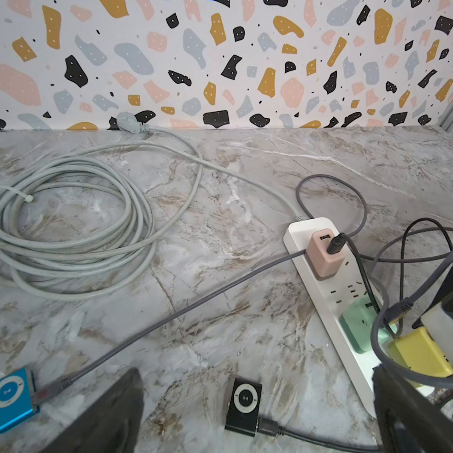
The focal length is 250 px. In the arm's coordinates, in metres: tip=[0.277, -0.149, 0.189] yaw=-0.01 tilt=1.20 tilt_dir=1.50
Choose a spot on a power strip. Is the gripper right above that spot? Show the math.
Power strip: at (326, 302)
Spot straight below the gripper: (224, 437)
Error right in the image ≈ 0.108 m
Error up in the image ≈ 0.117 m
Image right, in the arm's axes = (cos(yaw), sin(yaw)) = (cos(-0.01), sin(-0.01)) = (1.000, -0.010)
Image up, in the arm's axes = (-sin(yaw), cos(yaw)) = (0.010, 1.000)
Move = error right · image right + error up · image up = 0.108 · (1.000, -0.010) + 0.117 · (0.010, 1.000) = (0.109, 0.116) m
Goal = tip + move = (0.277, -0.149) + (0.109, 0.116) = (0.386, -0.033) m
Distance to move = √(0.109² + 0.116²) = 0.159 m
Lined up (within 0.02 m)? 0.159 ≥ 0.02, so no
